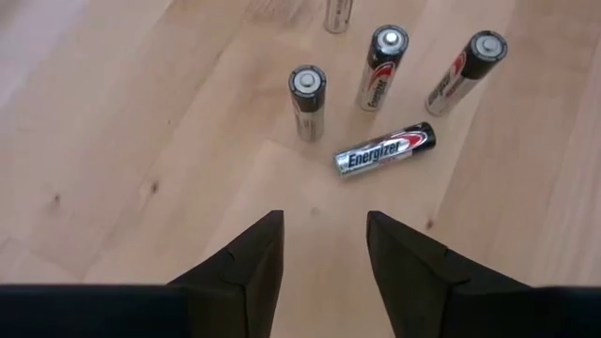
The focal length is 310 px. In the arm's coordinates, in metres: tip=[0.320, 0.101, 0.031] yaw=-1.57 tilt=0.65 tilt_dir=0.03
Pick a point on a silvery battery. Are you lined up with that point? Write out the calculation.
Silvery battery: pixel (307, 76)
Going straight down, the gripper lands at: (325, 235)
Error right in the image ≈ -0.008 m
Error up in the image ≈ 0.054 m
Image right, in the arm's axes = (cos(yaw), sin(yaw)) = (cos(-1.57), sin(-1.57)) = (0.001, -1.000)
Image up, in the arm's axes = (-sin(yaw), cos(yaw)) = (1.000, 0.001)
Move = error right · image right + error up · image up = -0.008 · (0.001, -1.000) + 0.054 · (1.000, 0.001) = (0.054, 0.008) m
New position = tip + move = (0.320, 0.101) + (0.054, 0.008) = (0.374, 0.109) m
Distance to move = √(0.054² + 0.008²) = 0.055 m
Lined up (within 0.02 m)? 0.055 ≥ 0.02, so no
